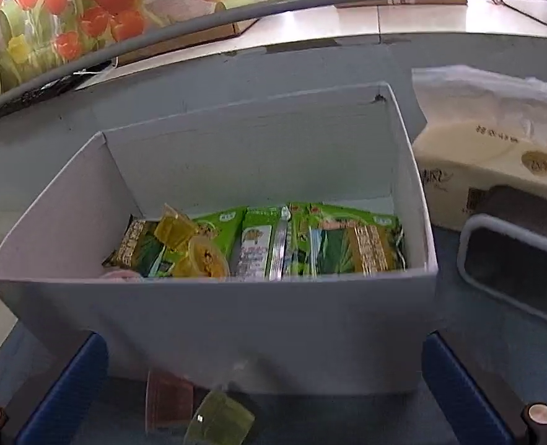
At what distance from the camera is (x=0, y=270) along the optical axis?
8.97 inches

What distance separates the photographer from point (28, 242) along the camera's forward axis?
0.26m

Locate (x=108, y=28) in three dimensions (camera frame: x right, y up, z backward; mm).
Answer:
(-219, 261, -427)

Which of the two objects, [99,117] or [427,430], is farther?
[99,117]

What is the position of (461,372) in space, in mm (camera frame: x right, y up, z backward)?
(48, -38, -82)

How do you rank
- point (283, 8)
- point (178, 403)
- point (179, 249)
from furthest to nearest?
point (283, 8), point (179, 249), point (178, 403)

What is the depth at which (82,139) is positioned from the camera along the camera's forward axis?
60.7 centimetres

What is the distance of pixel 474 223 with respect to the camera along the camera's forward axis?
0.768ft

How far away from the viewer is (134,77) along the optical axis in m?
0.51

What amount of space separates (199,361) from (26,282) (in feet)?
0.39

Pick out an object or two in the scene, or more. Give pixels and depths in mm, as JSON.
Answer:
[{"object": "tissue pack", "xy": [491, 162], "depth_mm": 254}, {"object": "white open box", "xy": [243, 330], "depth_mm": 184}]

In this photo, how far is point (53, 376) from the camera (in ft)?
0.25

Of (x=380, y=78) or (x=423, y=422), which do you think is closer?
(x=423, y=422)

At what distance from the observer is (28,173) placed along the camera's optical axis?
27.78 inches

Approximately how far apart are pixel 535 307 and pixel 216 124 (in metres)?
0.31

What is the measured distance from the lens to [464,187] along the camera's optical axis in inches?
10.82

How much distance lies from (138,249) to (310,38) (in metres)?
0.32
